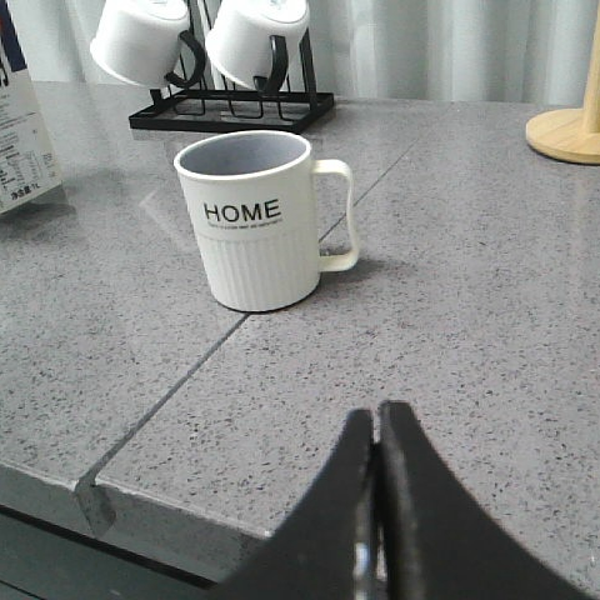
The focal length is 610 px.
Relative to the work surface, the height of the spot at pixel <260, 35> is 11 cm.
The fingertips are 13 cm off the work surface.
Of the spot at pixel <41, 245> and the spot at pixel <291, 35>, the spot at pixel <41, 245> is lower.
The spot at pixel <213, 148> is 9 cm above the work surface.
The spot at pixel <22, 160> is 5 cm above the work surface.
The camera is 21 cm above the work surface.
